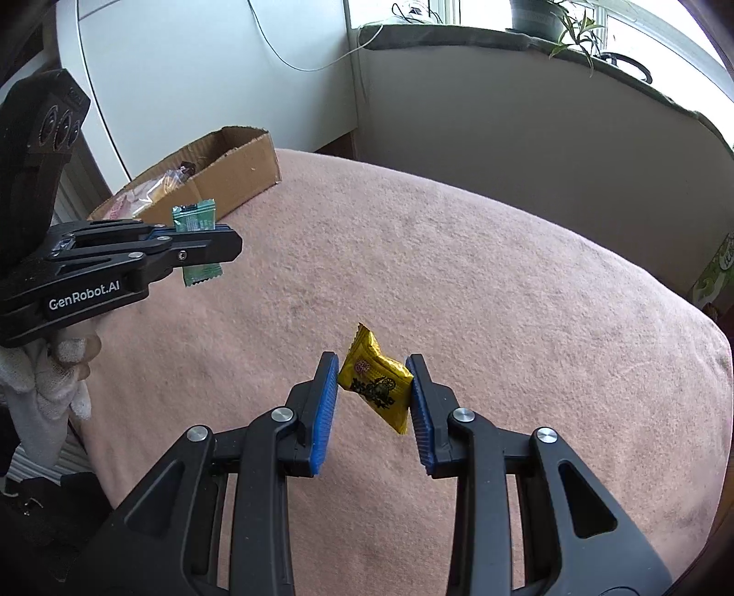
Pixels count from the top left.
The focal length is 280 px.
the plump yellow printed candy packet at (378,385) camera depth: 10.4 cm
camera-to-point (360,417) distance: 14.0 cm
measured depth of point (587,165): 44.1 cm
